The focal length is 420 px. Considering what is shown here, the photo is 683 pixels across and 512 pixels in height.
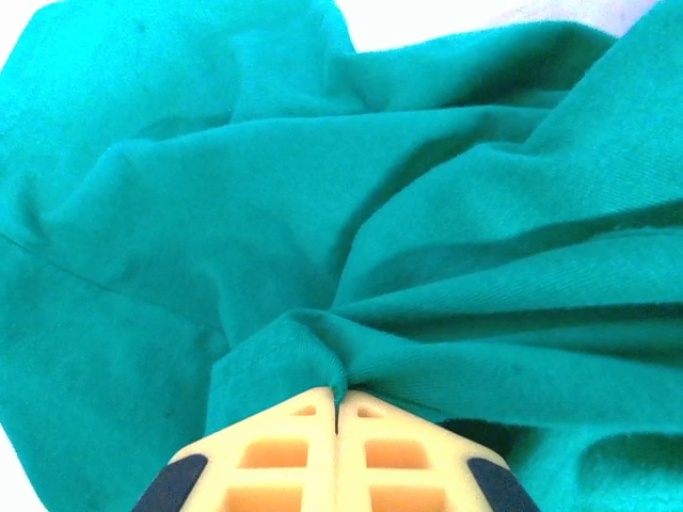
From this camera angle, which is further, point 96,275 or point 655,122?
point 96,275

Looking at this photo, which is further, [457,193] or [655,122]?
[457,193]

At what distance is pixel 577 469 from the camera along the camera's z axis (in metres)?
0.090

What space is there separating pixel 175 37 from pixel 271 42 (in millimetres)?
47

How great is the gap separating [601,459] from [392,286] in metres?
0.060

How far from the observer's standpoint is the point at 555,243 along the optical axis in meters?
0.094

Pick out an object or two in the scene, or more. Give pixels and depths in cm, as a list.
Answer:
- green cloth (321, 341): 9.8 cm

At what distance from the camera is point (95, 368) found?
162 mm

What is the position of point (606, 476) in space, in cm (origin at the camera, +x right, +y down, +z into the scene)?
(5.9, 4.7, 9.0)

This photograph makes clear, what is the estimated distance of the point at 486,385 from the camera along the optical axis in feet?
0.270

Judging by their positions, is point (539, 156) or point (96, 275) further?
point (96, 275)

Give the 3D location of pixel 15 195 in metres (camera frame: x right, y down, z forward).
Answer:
(-0.143, -0.029, 0.187)

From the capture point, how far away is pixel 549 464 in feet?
0.293

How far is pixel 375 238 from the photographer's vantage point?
0.379 feet

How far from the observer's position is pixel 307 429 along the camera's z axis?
7.3 centimetres

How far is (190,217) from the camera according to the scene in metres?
0.158

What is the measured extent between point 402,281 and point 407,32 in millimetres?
120
